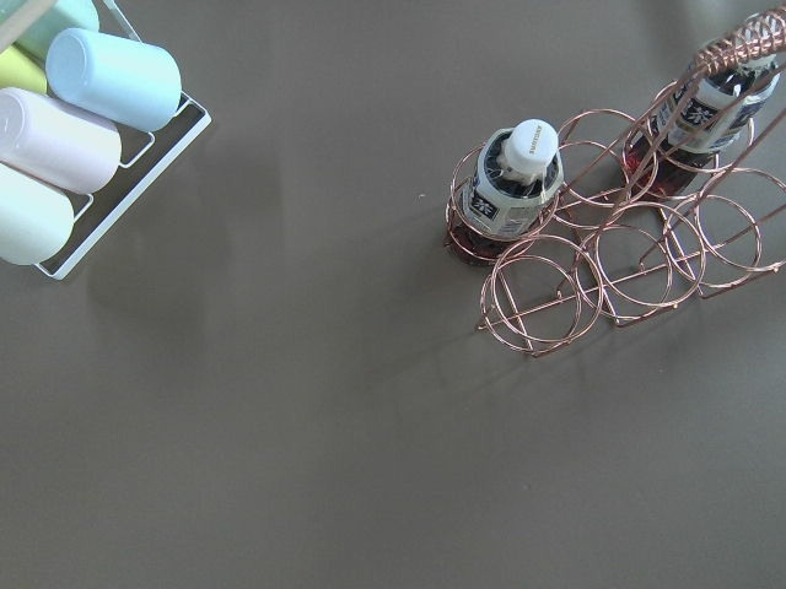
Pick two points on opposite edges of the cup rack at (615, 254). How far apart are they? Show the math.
True span ~ 21.5 cm
Opposite edges: (608, 109), (686, 301)
Apparent span = sqrt((686 - 608)**2 + (301 - 109)**2) = 207 px
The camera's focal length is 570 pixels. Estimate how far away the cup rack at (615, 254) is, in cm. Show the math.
Depth = focal length * true span / apparent span = 570 * 21.5 / 207 = 59.2 cm
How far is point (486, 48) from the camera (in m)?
0.618
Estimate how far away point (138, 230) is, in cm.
57.8
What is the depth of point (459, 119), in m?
0.599
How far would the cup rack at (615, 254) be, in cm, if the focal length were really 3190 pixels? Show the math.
Depth = focal length * true span / apparent span = 3190 * 21.5 / 207 = 331.3 cm
